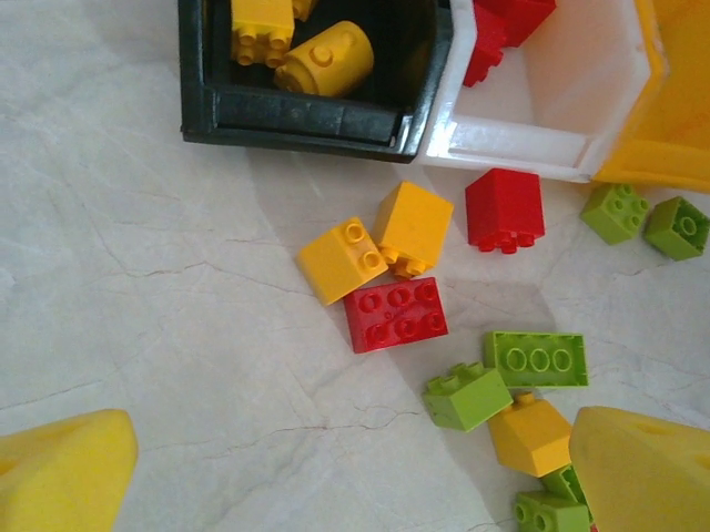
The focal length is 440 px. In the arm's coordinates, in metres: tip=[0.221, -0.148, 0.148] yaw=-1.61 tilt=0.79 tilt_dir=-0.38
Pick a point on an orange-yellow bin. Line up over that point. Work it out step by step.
Orange-yellow bin: at (676, 122)
Going straight down, the gripper lands at: (264, 411)
Offset right in the image: about 0.299 m
Offset up in the image: about 0.206 m
Image right, in the arm's axes = (cos(yaw), sin(yaw)) = (cos(-1.61), sin(-1.61)) = (-0.039, -0.999)
Image up, in the arm's axes = (-sin(yaw), cos(yaw)) = (0.999, -0.039)
Move = offset right * image right + offset up * image up = 0.299 * (-0.039, -0.999) + 0.206 * (0.999, -0.039) = (0.194, -0.307) m
Goal = tip + move = (0.221, -0.148) + (0.194, -0.307) = (0.415, -0.455) m
Length of the move = sqrt(0.194^2 + (-0.307)^2) = 0.363 m
Lined up before the move (within 0.02 m)? 0.363 >= 0.02, so no
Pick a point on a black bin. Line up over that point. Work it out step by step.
Black bin: at (300, 110)
Going straight down, the gripper lands at: (264, 411)
Offset right in the image: about 0.005 m
Offset up in the image: about 0.140 m
Image right, in the arm's axes = (cos(yaw), sin(yaw)) = (cos(-1.61), sin(-1.61)) = (-0.039, -0.999)
Image up, in the arm's axes = (-sin(yaw), cos(yaw)) = (0.999, -0.039)
Move = offset right * image right + offset up * image up = 0.005 * (-0.039, -0.999) + 0.140 * (0.999, -0.039) = (0.140, -0.010) m
Goal = tip + move = (0.221, -0.148) + (0.140, -0.010) = (0.361, -0.158) m
Length of the move = sqrt(0.140^2 + (-0.010)^2) = 0.140 m
Lined up before the move (within 0.02 m)? 0.140 >= 0.02, so no
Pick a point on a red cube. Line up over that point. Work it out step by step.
Red cube: at (505, 207)
Going straight down, the gripper lands at: (264, 411)
Offset right in the image: about 0.124 m
Offset up in the image: about 0.108 m
Image right, in the arm's axes = (cos(yaw), sin(yaw)) = (cos(-1.61), sin(-1.61)) = (-0.039, -0.999)
Image up, in the arm's axes = (-sin(yaw), cos(yaw)) = (0.999, -0.039)
Move = offset right * image right + offset up * image up = 0.124 * (-0.039, -0.999) + 0.108 * (0.999, -0.039) = (0.103, -0.128) m
Goal = tip + move = (0.221, -0.148) + (0.103, -0.128) = (0.324, -0.276) m
Length of the move = sqrt(0.103^2 + (-0.128)^2) = 0.164 m
Lined up before the move (within 0.02 m)? 0.164 >= 0.02, so no
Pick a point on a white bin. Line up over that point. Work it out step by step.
White bin: at (554, 133)
Going straight down, the gripper lands at: (264, 411)
Offset right in the image: about 0.152 m
Offset up in the image: about 0.152 m
Image right, in the arm's axes = (cos(yaw), sin(yaw)) = (cos(-1.61), sin(-1.61)) = (-0.039, -0.999)
Image up, in the arm's axes = (-sin(yaw), cos(yaw)) = (0.999, -0.039)
Move = offset right * image right + offset up * image up = 0.152 * (-0.039, -0.999) + 0.152 * (0.999, -0.039) = (0.146, -0.158) m
Goal = tip + move = (0.221, -0.148) + (0.146, -0.158) = (0.367, -0.306) m
Length of the move = sqrt(0.146^2 + (-0.158)^2) = 0.215 m
Lined up before the move (within 0.02 m)? 0.215 >= 0.02, so no
